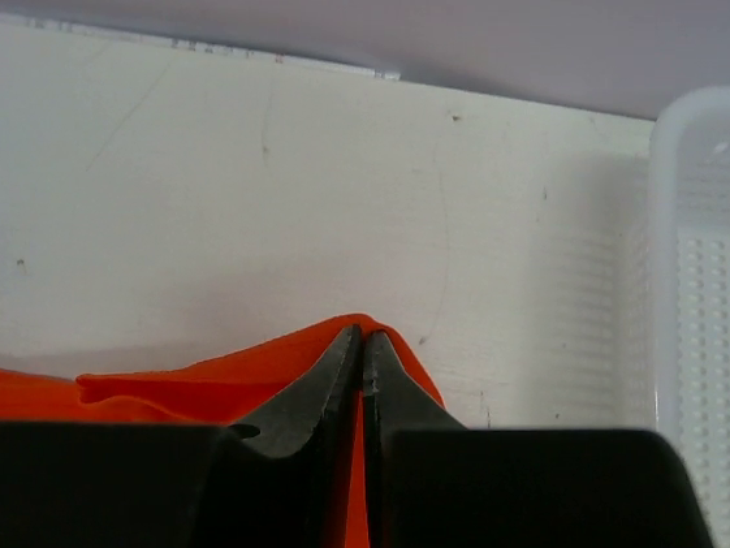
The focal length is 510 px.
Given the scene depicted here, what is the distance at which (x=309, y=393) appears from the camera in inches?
3.65

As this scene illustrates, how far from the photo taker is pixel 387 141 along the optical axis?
0.35 metres

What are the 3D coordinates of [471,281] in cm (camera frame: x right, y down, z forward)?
(7.0, 0.5, 33.1)

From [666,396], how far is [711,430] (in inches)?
5.39

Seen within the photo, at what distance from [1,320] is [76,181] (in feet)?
0.33

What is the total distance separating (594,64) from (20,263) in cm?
39.1

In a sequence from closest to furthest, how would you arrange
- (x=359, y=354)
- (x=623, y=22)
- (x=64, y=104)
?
(x=359, y=354) → (x=623, y=22) → (x=64, y=104)

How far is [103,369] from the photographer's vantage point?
321 mm

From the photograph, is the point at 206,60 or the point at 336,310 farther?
the point at 206,60

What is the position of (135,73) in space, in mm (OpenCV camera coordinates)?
(-159, -140, 361)

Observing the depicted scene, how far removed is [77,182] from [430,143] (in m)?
0.24

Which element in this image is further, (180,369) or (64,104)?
(64,104)

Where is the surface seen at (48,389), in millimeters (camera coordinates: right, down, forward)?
(-193, 71, 314)

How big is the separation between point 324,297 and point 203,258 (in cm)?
8.3

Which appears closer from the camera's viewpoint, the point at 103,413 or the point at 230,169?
the point at 103,413

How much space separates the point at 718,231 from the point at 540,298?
0.13 metres

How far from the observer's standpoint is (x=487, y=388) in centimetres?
31.7

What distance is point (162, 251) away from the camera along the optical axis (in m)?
0.34

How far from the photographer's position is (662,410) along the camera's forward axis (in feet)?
0.70

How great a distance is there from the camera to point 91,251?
1.102 feet

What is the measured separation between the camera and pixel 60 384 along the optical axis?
31.4cm

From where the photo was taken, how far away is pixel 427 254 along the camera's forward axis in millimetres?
335

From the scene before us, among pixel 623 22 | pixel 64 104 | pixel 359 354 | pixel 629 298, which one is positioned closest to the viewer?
pixel 359 354
